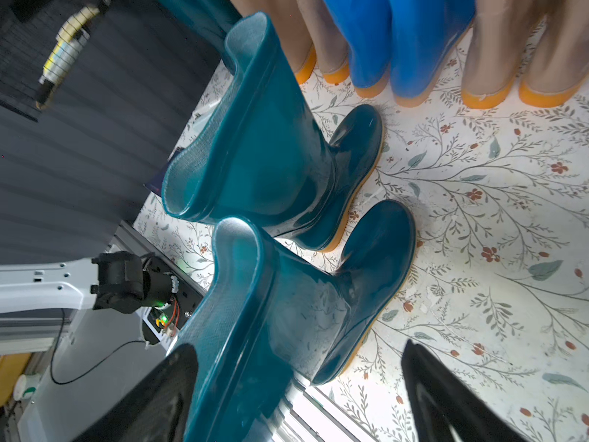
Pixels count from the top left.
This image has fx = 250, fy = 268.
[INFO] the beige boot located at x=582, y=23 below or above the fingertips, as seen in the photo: above
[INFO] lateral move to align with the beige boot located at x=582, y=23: 25.5 cm to the right
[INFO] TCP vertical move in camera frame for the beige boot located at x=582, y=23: up
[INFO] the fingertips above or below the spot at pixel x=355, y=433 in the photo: above
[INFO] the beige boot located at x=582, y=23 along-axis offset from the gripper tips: 21.6 cm
